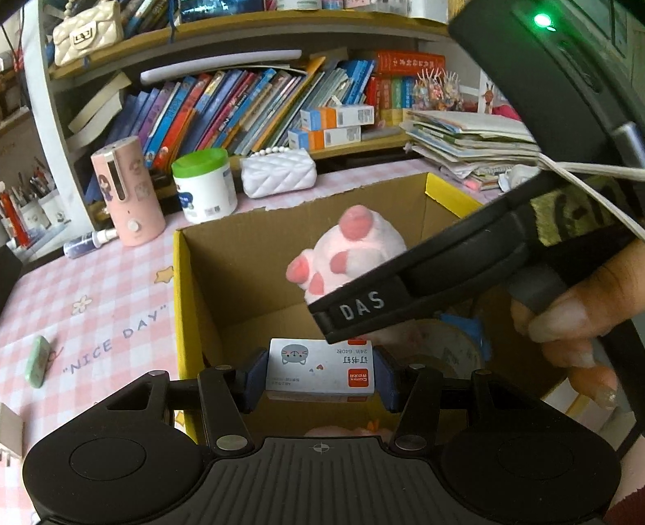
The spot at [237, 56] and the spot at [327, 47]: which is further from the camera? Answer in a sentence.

Of the two, the spot at [237, 56] and the spot at [327, 47], the farther is the spot at [327, 47].

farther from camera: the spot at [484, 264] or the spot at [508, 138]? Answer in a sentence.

Of the spot at [484, 264] and the spot at [508, 138], the more distant from the viewpoint is the spot at [508, 138].

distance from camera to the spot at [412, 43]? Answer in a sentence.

In camera coordinates, the spot at [412, 43] has a depth of 29 inches.

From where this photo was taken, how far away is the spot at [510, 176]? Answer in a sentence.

The distance between the lens and the spot at [510, 176] is 19 inches.

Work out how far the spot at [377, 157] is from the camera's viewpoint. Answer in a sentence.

The distance between the lens and the spot at [377, 157] is 26 inches.

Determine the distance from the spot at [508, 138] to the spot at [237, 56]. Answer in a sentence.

In the real scene, the spot at [508, 138] and the spot at [237, 56] are separated by 21 inches, point to point.

